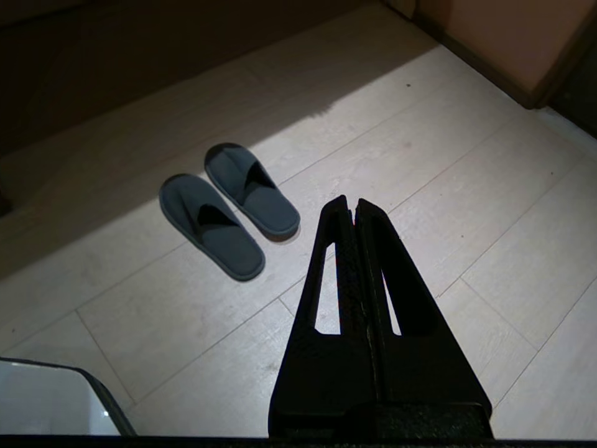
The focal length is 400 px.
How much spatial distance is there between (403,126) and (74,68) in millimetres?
815

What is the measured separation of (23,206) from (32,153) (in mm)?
132

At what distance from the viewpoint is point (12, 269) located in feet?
2.401

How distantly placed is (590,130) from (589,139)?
2.5cm

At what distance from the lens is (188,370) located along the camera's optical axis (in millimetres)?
672

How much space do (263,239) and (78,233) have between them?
0.348 metres

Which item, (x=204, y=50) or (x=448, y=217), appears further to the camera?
(x=204, y=50)

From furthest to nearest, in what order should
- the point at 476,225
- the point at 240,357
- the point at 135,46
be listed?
the point at 135,46 > the point at 476,225 > the point at 240,357

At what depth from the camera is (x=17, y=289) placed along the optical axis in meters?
0.716

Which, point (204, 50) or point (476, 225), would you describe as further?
point (204, 50)

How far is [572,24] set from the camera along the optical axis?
0.917m

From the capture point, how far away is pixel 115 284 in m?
0.737

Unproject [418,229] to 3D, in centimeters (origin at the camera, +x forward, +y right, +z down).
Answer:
(85.7, 26.1, 1.1)

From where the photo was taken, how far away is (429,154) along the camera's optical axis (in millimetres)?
971

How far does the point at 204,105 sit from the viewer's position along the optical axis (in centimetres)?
97.9

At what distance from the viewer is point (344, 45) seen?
1158 millimetres

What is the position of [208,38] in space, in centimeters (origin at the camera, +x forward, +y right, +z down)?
(110.6, -24.3, -50.3)

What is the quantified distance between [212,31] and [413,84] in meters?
0.576

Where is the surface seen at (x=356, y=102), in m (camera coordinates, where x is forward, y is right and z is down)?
(1.039, 0.152, -0.315)

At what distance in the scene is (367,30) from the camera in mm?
1208

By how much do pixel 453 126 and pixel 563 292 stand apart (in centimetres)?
48.2

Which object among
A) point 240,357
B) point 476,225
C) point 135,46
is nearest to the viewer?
point 240,357

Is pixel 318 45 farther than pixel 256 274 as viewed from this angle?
Yes
